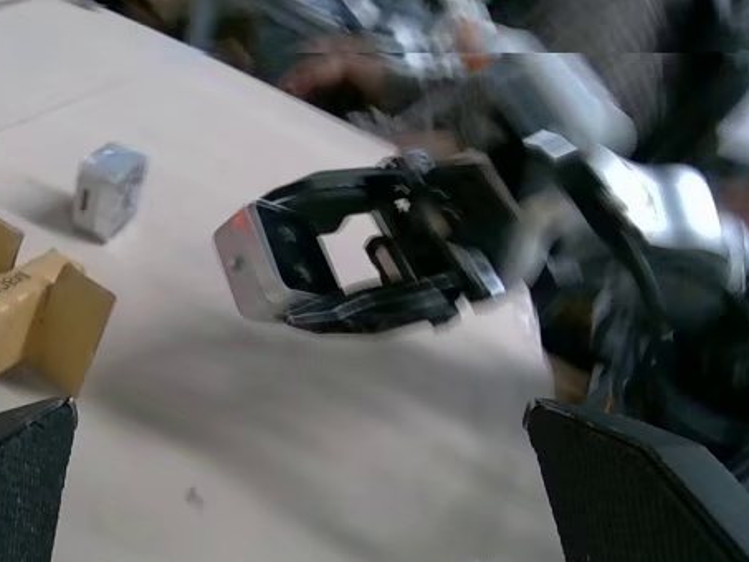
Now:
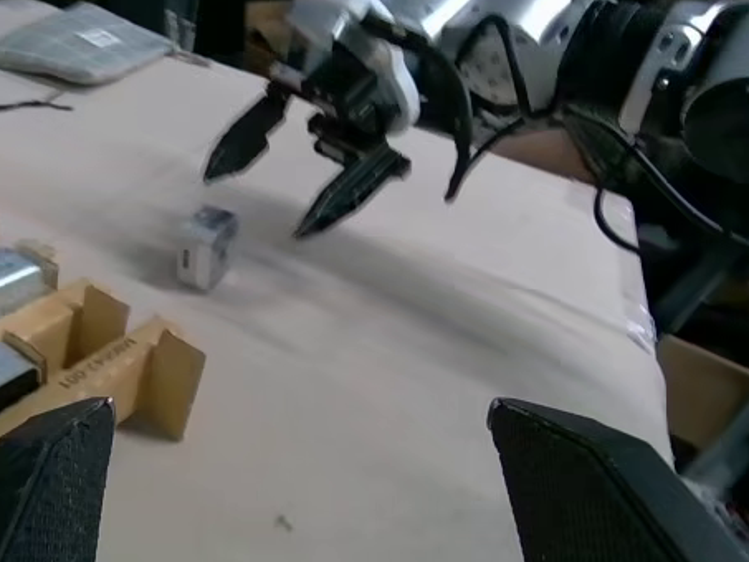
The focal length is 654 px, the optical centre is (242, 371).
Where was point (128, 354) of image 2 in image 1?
[19, 289]
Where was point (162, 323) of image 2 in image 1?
[63, 258]
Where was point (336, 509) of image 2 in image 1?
[255, 482]
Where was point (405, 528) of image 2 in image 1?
[328, 504]
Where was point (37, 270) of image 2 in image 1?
out of view
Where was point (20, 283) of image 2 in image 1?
out of view
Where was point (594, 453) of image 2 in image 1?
on the gripper
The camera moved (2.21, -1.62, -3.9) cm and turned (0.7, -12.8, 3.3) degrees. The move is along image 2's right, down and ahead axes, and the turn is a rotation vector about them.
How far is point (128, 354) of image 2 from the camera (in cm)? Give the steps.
Match in image 1: (19, 289)
Lens distortion: small
With the camera's turn undone = (19, 289) rotated by (-0.7, 12.8, -3.3) degrees = (169, 309)
Parallax in y = 309 - 354 = -45 px
Pixels from centre = 309 - 371 = -62 px
Depth = (focal length · move down - pixels from centre · move ahead) / parallax = (654 · (-1.62) - (-62) · (-3.9)) / (-45) = (-1059.48 - 241.8) / (-45) = -1301.28 / (-45) = 28.9 cm
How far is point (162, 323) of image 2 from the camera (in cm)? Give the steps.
Match in image 1: (63, 258)
Lens distortion: small
With the camera's turn undone = (63, 258) rotated by (-0.7, 12.8, -3.3) degrees = (208, 276)
Parallax in y = 276 - 323 = -47 px
Pixels from centre = 276 - 371 = -95 px
Depth = (focal length · move down - pixels from centre · move ahead) / parallax = (654 · (-1.62) - (-95) · (-3.9)) / (-47) = (-1059.48 - 370.5) / (-47) = -1429.98 / (-47) = 30.4 cm
